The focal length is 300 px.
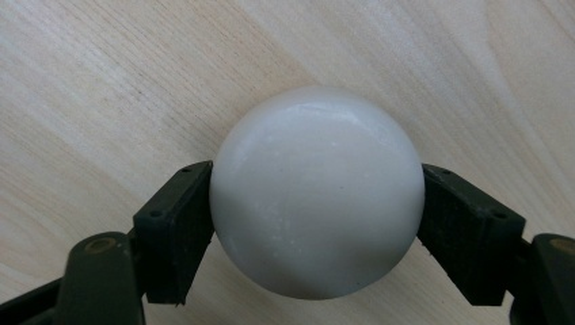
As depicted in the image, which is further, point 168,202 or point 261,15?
point 261,15

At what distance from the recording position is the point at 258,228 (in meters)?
0.076

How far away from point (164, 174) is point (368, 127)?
0.082m

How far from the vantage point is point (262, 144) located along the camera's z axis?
0.072 m

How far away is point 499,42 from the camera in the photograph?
0.109 meters

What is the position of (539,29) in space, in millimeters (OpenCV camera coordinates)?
(93, -49, 108)

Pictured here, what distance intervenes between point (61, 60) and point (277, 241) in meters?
0.102

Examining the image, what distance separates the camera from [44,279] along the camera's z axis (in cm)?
12.6

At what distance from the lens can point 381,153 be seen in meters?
0.073

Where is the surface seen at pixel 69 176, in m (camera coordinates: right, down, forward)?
(-0.086, 0.006, 0.116)

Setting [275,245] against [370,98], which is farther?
[370,98]

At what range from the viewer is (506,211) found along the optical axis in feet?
0.219

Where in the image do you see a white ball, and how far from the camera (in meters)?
(315,194), 0.073 meters

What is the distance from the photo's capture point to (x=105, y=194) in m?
0.118

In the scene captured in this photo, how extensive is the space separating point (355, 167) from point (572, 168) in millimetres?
112

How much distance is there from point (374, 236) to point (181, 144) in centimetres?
7.9

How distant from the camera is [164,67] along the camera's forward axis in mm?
107
